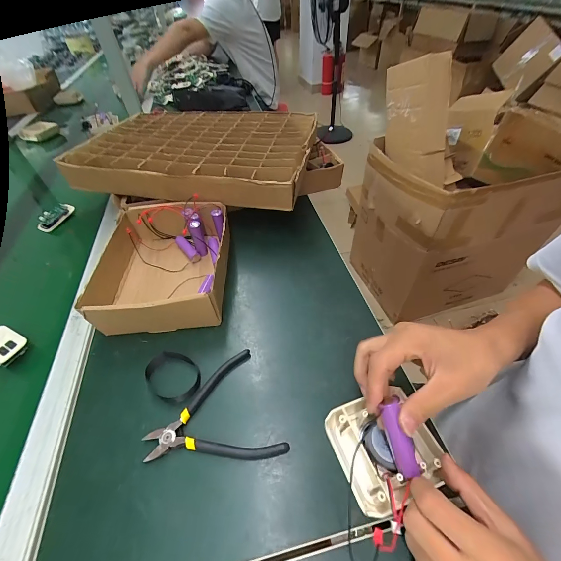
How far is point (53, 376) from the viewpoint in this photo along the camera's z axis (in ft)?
1.20

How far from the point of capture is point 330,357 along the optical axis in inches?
14.41

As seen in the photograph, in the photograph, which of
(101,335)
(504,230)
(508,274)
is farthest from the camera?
(508,274)

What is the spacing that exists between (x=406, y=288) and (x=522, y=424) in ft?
2.92

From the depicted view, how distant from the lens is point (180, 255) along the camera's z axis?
50.0cm

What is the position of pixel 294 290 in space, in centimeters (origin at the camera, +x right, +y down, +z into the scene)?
(2.3, 1.6, 45.7)

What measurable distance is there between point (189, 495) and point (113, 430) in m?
0.12

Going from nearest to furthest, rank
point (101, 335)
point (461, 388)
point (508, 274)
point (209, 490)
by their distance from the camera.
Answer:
1. point (461, 388)
2. point (209, 490)
3. point (101, 335)
4. point (508, 274)

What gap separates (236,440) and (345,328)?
19.6 centimetres

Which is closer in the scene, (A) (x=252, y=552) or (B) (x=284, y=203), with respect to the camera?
(A) (x=252, y=552)

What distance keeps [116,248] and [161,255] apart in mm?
77

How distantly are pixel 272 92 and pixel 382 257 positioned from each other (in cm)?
114.1

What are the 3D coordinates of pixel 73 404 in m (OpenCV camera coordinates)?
(-0.246, 0.147, 0.336)

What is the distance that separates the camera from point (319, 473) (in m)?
0.28

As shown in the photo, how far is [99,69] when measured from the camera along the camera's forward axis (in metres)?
2.01

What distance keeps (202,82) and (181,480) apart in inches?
52.85

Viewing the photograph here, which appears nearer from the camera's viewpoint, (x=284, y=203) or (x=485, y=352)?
(x=485, y=352)

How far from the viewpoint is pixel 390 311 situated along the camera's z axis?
125.6cm

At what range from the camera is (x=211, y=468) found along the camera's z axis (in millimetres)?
289

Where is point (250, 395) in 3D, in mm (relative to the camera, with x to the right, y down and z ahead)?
(-36, 137, 337)

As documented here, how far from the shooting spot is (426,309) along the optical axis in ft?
4.03

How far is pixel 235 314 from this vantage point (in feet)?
1.37

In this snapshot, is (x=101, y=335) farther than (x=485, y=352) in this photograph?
Yes
